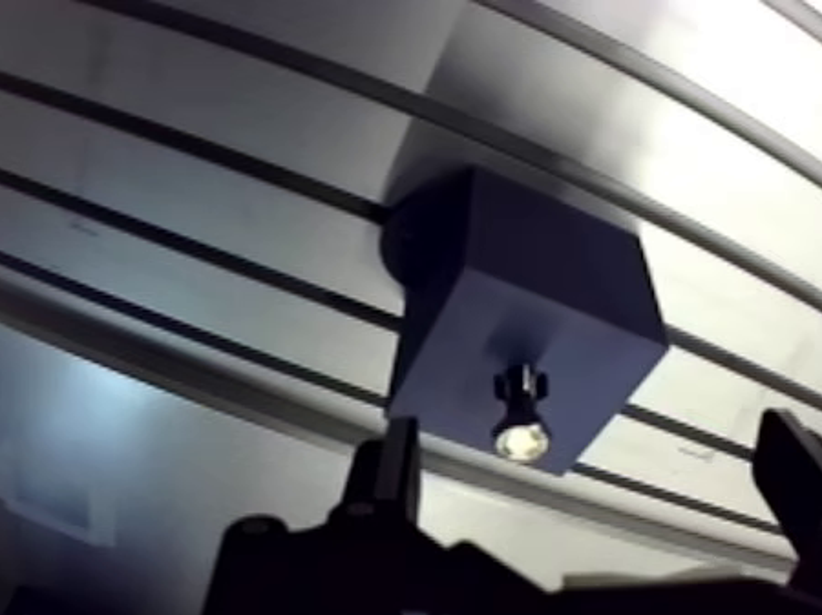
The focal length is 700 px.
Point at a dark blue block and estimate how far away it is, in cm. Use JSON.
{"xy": [521, 272], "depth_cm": 22.0}
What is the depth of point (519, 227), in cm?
23.9
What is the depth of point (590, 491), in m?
0.388
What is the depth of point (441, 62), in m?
0.234
